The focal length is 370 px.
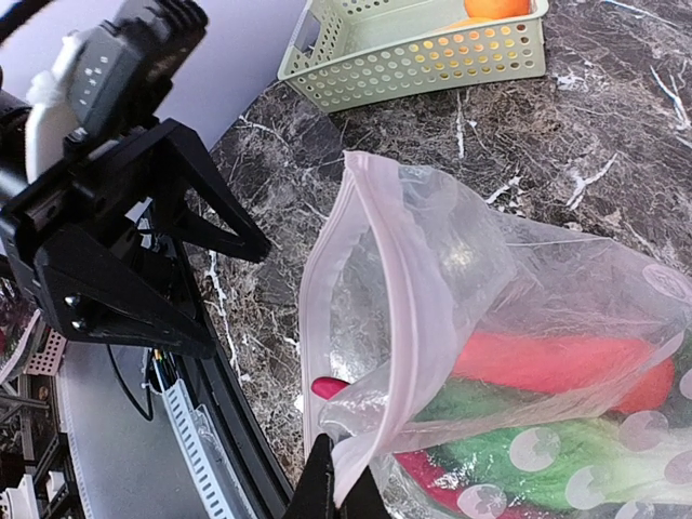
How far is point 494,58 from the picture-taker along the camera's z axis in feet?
0.966

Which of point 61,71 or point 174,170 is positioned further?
point 174,170

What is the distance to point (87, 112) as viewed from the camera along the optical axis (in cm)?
9.4

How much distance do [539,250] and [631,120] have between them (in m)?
0.158

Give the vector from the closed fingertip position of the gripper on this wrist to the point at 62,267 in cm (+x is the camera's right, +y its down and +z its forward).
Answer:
(-9.8, -4.9, 1.4)

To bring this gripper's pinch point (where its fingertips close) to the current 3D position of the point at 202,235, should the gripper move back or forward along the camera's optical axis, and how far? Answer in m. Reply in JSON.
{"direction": "forward", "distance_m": 0.097}

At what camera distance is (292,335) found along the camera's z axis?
0.356m

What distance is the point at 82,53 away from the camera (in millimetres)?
81

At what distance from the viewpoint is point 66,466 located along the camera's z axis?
0.537 m

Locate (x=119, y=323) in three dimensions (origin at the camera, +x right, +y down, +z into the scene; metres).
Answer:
(-0.095, 0.028, 0.143)

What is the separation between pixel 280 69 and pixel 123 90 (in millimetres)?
337

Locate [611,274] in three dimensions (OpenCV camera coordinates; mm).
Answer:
(202, 10, 221)

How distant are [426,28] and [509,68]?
0.159m

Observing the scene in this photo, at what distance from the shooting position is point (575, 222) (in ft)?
0.814

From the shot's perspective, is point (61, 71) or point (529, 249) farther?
point (529, 249)

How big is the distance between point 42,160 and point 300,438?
295mm

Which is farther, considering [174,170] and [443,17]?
[443,17]

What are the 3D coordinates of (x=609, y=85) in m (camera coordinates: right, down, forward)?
(0.259, -0.165, 0.258)

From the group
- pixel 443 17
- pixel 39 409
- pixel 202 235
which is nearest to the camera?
pixel 202 235

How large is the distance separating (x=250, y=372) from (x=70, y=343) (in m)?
0.577

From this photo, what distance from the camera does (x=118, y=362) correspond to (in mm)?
516

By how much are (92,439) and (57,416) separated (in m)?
0.220

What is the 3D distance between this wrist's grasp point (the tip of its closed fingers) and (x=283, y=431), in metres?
0.259

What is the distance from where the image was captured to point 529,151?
11.29 inches

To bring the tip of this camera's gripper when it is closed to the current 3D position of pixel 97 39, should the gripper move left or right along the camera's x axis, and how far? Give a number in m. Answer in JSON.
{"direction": "left", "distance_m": 0.068}

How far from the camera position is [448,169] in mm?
326

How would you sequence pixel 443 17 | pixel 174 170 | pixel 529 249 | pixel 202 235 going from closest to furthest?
pixel 174 170, pixel 202 235, pixel 529 249, pixel 443 17
